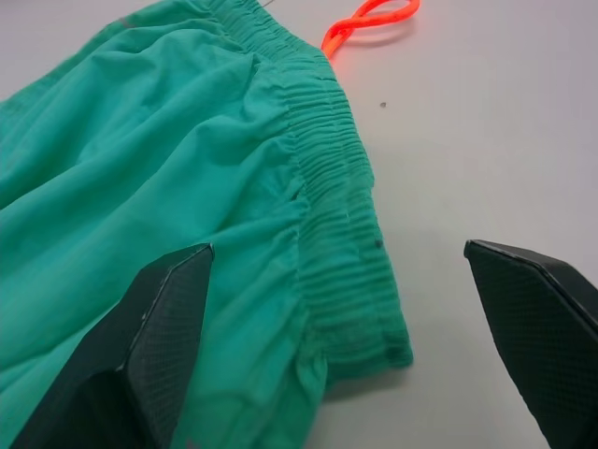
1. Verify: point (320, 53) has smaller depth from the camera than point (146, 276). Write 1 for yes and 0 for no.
0
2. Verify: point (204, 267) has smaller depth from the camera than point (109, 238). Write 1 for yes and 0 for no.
1
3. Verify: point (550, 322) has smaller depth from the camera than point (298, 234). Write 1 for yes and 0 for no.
1
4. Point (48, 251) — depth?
about 12.5 cm
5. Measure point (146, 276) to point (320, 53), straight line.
about 13.2 cm
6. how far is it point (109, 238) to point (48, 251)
about 3.0 cm
